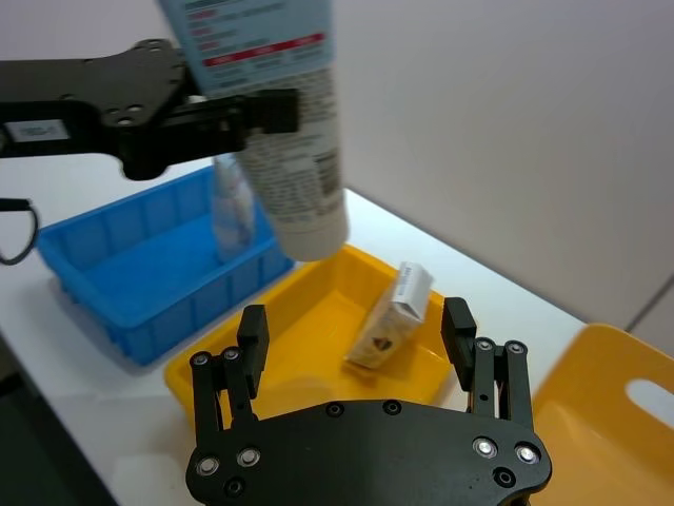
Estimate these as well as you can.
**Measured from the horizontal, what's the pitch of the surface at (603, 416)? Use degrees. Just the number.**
84

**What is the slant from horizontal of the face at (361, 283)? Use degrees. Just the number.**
87

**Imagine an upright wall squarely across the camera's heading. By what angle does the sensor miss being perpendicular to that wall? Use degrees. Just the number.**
48

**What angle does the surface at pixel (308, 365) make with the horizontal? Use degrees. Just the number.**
2

